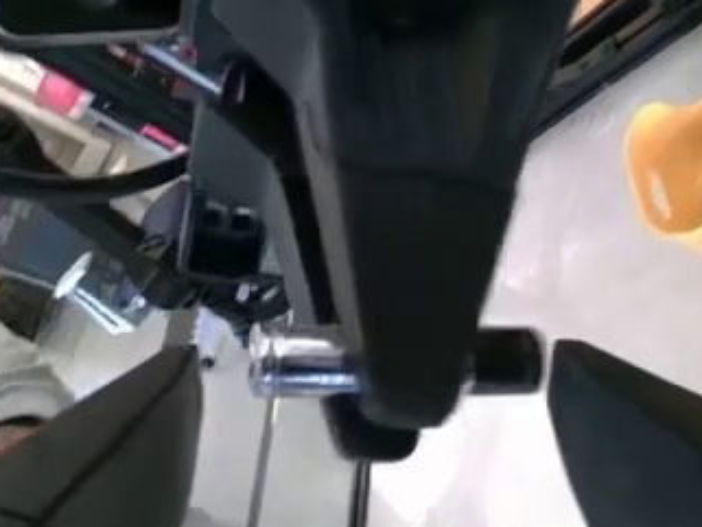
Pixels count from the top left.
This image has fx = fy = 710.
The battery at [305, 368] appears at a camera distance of 10 centimeters.
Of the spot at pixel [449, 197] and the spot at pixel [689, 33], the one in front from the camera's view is the spot at pixel [449, 197].
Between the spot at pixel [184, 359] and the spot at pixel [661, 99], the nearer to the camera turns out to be the spot at pixel [184, 359].
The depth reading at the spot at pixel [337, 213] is 10 centimeters.
